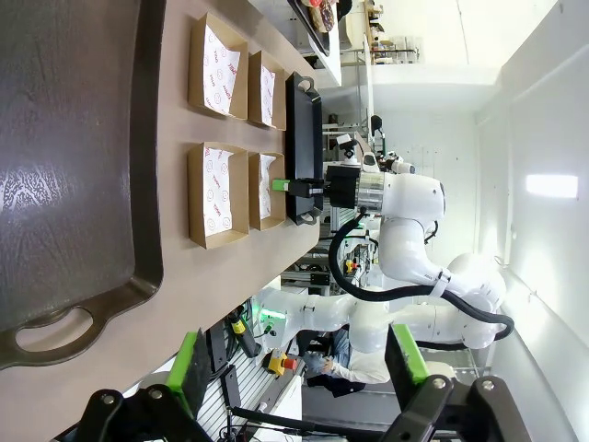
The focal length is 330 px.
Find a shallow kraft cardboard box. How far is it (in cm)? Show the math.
Location: (237, 160)
Edge pixels: (217, 142), (219, 246)
Span in pixels = √((219 − 217)² + (246 − 142)²) = 104 px
Physical span ≈ 15.6 cm
Depth = focal length × physical span / span in pixels = 330 × 15.6 / 104 = 49.5 cm
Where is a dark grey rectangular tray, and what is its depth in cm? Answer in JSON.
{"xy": [80, 246], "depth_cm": 26.4}
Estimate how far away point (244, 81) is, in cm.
54.5
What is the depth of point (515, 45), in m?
2.969
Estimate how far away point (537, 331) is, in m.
2.387
